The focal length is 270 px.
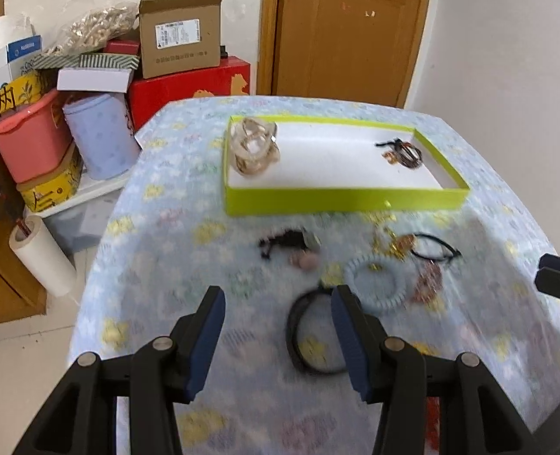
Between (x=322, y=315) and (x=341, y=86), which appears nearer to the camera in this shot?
(x=322, y=315)

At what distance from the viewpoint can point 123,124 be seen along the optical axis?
629 millimetres

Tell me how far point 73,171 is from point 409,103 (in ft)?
5.527

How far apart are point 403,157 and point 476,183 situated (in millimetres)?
142

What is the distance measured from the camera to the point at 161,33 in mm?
553

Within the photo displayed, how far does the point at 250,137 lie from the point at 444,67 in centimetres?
142.8

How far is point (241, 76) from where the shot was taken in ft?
2.510

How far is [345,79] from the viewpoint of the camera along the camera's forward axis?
3.525 feet

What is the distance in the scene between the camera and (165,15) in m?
0.518

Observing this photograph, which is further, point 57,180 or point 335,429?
point 57,180

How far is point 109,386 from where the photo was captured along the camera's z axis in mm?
61

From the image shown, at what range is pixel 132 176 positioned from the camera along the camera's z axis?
0.274 meters

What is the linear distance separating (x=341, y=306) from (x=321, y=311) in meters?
0.087

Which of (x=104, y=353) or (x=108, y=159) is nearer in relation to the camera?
(x=104, y=353)

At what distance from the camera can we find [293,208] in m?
0.243

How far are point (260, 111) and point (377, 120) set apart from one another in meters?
0.213

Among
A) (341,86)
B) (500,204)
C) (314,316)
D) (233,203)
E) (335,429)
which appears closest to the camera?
(335,429)

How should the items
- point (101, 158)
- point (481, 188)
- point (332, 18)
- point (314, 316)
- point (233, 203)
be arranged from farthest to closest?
point (332, 18), point (101, 158), point (481, 188), point (233, 203), point (314, 316)

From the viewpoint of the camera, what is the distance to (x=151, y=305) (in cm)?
17.5

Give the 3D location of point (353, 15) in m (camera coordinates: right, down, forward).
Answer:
(0.315, -0.890, 0.841)

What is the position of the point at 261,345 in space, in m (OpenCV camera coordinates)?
(-0.012, 0.078, 0.165)

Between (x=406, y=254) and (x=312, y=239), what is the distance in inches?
3.64

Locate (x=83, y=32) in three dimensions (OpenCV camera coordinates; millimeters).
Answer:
(-483, -478, 390)
